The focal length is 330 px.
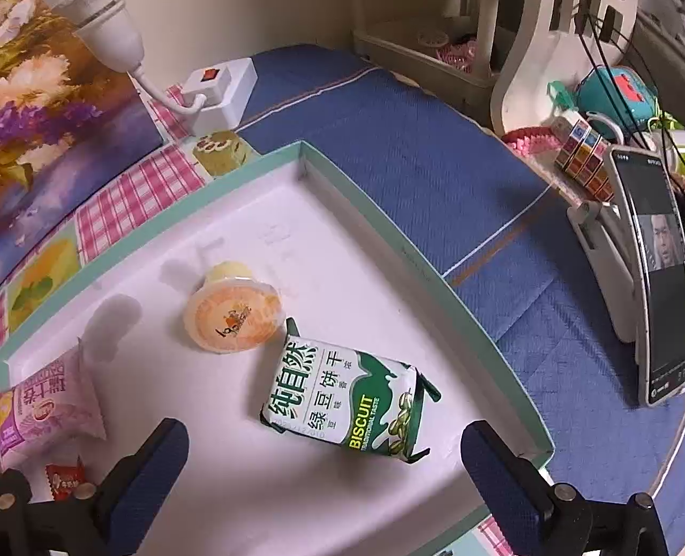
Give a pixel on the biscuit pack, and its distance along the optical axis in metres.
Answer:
(351, 403), 0.125 metres

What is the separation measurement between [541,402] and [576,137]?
22.4 cm

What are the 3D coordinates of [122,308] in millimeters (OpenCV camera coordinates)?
(-145, 16, 182)

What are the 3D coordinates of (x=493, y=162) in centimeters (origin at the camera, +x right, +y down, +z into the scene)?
(12.1, -9.6, 23.4)

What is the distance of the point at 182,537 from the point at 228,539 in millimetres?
27

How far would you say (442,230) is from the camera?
0.201 metres

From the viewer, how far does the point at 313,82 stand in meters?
0.308

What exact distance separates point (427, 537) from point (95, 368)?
217 millimetres

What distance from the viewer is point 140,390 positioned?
154 millimetres

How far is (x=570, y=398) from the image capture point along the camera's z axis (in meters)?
0.144

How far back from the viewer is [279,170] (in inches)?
8.39

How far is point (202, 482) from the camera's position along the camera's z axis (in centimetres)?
13.0

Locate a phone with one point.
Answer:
(664, 290)

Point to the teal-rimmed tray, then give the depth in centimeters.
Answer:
(429, 274), 15.6 centimeters

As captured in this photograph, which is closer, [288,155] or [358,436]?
[358,436]

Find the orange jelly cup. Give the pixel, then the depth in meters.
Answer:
(233,314), 0.146 meters

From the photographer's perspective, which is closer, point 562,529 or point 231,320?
point 562,529

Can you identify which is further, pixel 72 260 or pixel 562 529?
pixel 72 260

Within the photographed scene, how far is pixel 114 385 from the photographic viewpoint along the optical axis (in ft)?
0.512

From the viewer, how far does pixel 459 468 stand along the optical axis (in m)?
0.131
